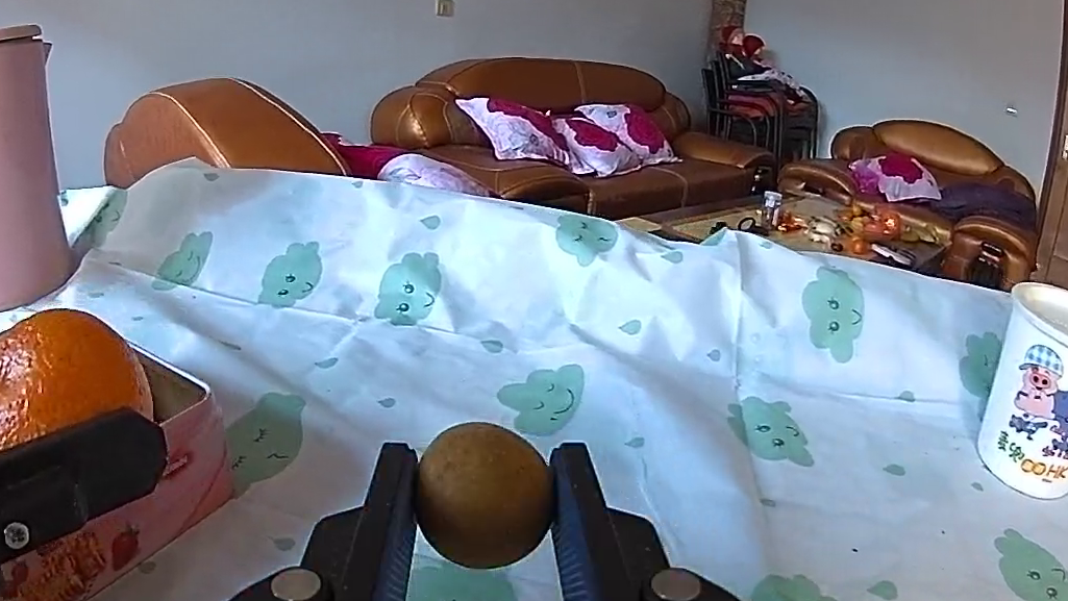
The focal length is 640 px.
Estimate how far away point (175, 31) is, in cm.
211.9
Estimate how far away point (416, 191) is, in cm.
47.6
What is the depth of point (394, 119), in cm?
266.9
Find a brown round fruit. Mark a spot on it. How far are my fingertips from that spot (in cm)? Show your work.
Where the fingertips would meet: at (483, 474), depth ≈ 12.9 cm
Brown round fruit: at (483, 495), depth ≈ 10.4 cm
Forward = object depth − fingertip depth = 10.4 − 12.9 = -2.5 cm
Right of the fingertips ≈ 0.0 cm
Down from the fingertips ≈ -0.3 cm
Straight-line distance = √(forward² + right² + down²) = √((-2.5)² + 0.0² + (-0.3)²) = 2.5 cm
